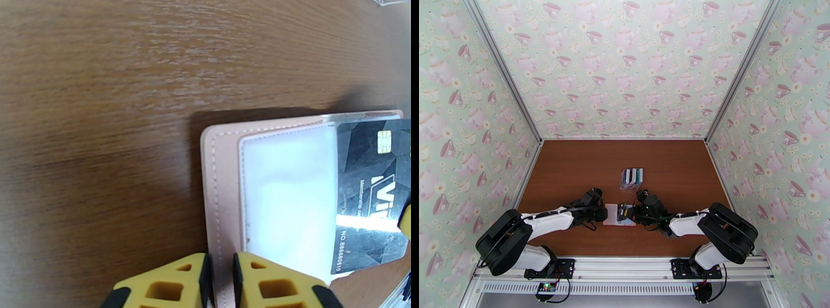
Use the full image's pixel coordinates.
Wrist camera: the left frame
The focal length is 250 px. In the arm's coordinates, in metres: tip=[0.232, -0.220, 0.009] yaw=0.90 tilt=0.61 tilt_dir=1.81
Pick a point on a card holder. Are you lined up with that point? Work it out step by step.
Card holder: at (221, 186)
Where the gripper would land if it went straight down: (230, 257)
Offset right in the picture ≈ -0.005 m
Offset up in the picture ≈ 0.030 m
Picture right, in the arm's axes = (cos(yaw), sin(yaw)) = (cos(0.90), sin(0.90)) = (0.622, 0.783)
Picture up, in the arm's axes = (-sin(yaw), cos(yaw)) = (-0.783, 0.622)
Move = offset right · picture right + offset up · picture up = -0.005 · (0.622, 0.783) + 0.030 · (-0.783, 0.622) = (-0.027, 0.015) m
New position = tip + move = (0.232, -0.220) + (-0.027, 0.015) = (0.205, -0.205) m
Length of the move = √((-0.027)² + 0.015²) = 0.031 m
Lined up (within 0.02 m)? 0.031 ≥ 0.02, so no
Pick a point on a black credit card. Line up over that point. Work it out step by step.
Black credit card: at (371, 186)
Where the gripper would land if it went straight down: (230, 257)
Offset right in the picture ≈ 0.071 m
Offset up in the picture ≈ 0.023 m
Picture right, in the arm's axes = (cos(yaw), sin(yaw)) = (cos(0.90), sin(0.90)) = (0.622, 0.783)
Picture up, in the arm's axes = (-sin(yaw), cos(yaw)) = (-0.783, 0.622)
Move = offset right · picture right + offset up · picture up = 0.071 · (0.622, 0.783) + 0.023 · (-0.783, 0.622) = (0.026, 0.070) m
New position = tip + move = (0.232, -0.220) + (0.026, 0.070) = (0.258, -0.150) m
Length of the move = √(0.026² + 0.070²) = 0.075 m
Lined up before moving (within 0.02 m)? 0.075 ≥ 0.02, so no
